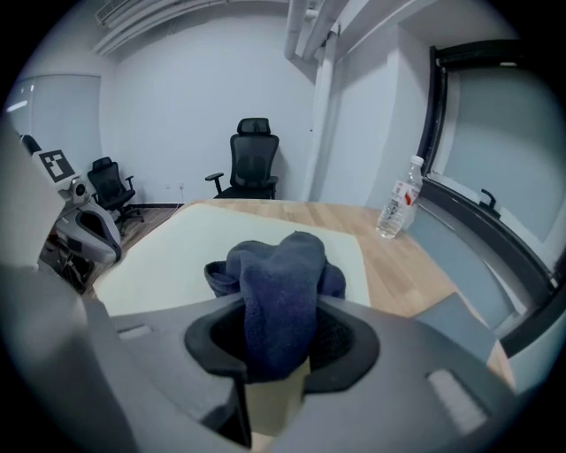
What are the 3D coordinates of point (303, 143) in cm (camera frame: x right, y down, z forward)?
(23.8, -98.3, 145.4)

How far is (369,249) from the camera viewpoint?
28.0 centimetres

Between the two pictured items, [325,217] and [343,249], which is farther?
[325,217]

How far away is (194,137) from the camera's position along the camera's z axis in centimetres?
129.6

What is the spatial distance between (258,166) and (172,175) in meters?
1.32

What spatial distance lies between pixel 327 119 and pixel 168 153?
6.532ft

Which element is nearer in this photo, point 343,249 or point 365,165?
point 343,249

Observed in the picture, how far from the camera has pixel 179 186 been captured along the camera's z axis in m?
1.60

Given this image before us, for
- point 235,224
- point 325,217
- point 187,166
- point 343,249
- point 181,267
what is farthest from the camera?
point 187,166

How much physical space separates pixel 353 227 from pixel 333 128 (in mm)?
1246

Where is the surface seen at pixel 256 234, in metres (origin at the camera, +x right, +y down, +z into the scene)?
(-0.040, 0.013, 0.197)

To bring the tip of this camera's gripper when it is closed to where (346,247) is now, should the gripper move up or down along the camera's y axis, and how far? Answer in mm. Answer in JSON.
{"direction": "up", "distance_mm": 22}

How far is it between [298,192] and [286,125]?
855 millimetres

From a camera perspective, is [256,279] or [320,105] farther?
[320,105]

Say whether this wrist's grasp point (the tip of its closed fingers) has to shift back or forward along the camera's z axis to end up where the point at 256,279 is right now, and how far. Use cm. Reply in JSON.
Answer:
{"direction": "back", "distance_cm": 2.2}

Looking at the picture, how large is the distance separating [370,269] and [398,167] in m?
0.69

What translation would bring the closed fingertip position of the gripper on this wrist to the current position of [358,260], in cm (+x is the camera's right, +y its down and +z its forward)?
(10.6, -0.7, 5.5)

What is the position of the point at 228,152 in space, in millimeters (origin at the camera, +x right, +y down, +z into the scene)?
(-676, -893, 1453)

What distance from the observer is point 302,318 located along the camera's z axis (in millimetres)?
72

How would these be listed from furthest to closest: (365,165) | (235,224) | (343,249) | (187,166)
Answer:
(187,166)
(365,165)
(235,224)
(343,249)

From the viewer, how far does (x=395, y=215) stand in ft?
0.94

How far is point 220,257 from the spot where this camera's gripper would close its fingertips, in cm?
8.5

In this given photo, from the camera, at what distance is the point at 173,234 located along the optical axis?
0.572ft

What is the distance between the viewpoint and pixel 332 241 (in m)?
0.19

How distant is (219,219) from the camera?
217mm

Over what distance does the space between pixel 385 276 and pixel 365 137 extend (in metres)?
0.83

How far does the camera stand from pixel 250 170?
1.34 m
